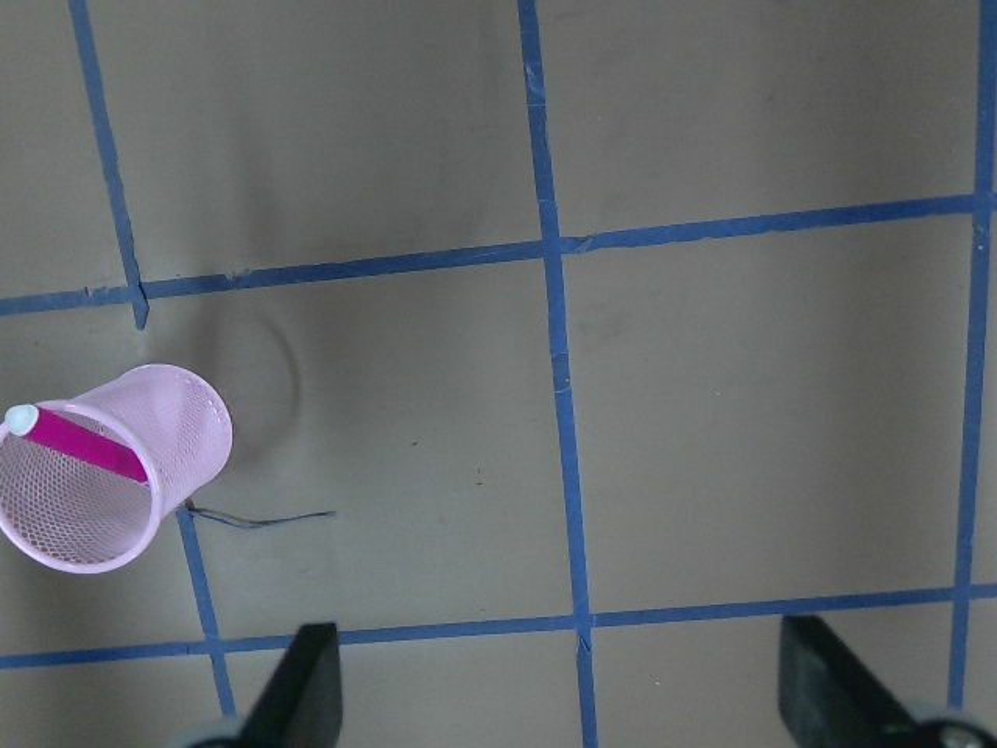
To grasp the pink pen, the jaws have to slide left.
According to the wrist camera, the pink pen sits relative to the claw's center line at 18 mm up.
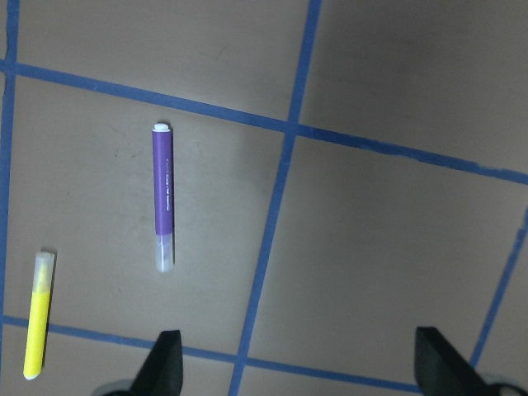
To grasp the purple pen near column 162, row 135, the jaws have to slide left.
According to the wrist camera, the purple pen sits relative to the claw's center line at 92 mm up.
